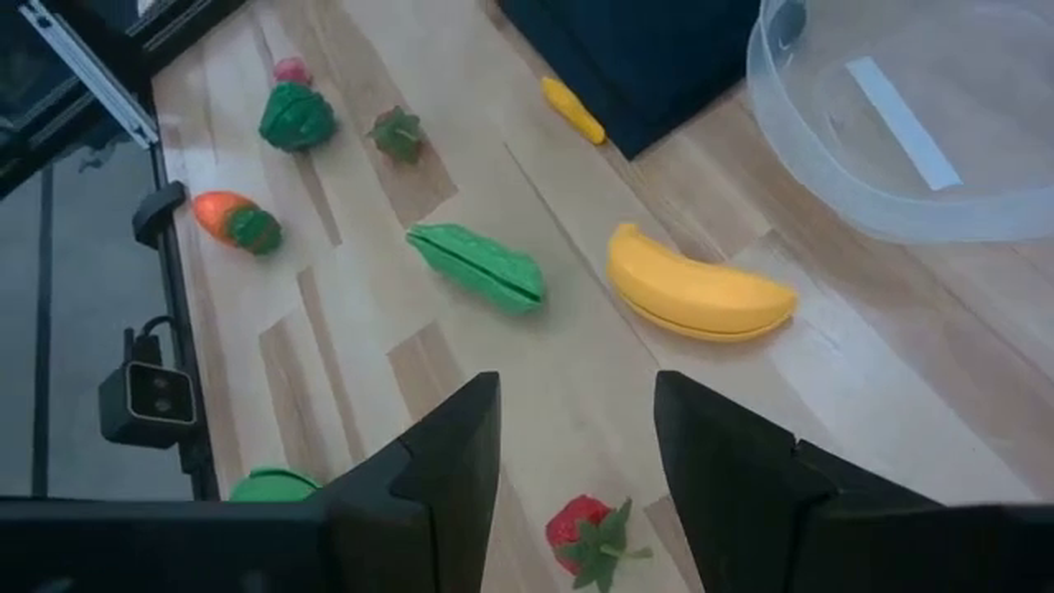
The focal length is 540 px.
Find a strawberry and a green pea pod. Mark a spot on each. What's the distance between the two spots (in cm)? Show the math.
Strawberry: pixel (587, 526), depth: about 22.9 cm
Green pea pod: pixel (496, 270), depth: about 29.2 cm
Gap in the image plane: about 12.0 cm
Depth gap = 29.2 - 22.9 = 6.3 cm
Distance = sqrt(gap in the image plane^2 + depth gap^2) = sqrt(12.0^2 + 6.3^2) = 13.6 cm
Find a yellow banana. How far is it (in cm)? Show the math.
Location: (715, 303)
Edge pixels: (608, 259), (775, 327)
Apparent span = sqrt((775 - 608)^2 + (327 - 259)^2) = 180 px
Real span: about 8.5 cm
Distance from the camera = focal length * real span / apparent span = 540 * 8.5 / 180 = 25.5 cm
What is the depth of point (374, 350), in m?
0.338
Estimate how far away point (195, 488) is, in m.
0.349
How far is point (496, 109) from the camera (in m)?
0.376
